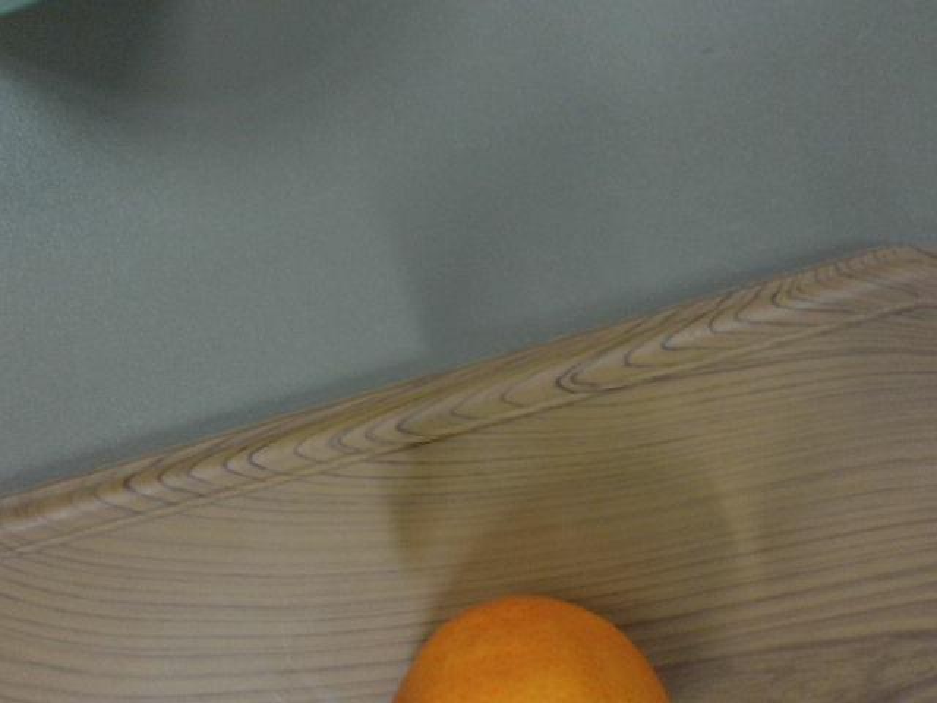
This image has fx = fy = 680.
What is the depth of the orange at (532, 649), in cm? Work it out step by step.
Real size ~ 5.0 cm
Edge pixels: (420, 649), (637, 649)
Apparent size = 637 - 420 = 217 px
Depth = focal length * real size / apparent size = 680 * 5.0 / 217 = 15.7 cm
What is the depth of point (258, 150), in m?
0.180
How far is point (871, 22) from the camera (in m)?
0.171
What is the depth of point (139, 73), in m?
0.180
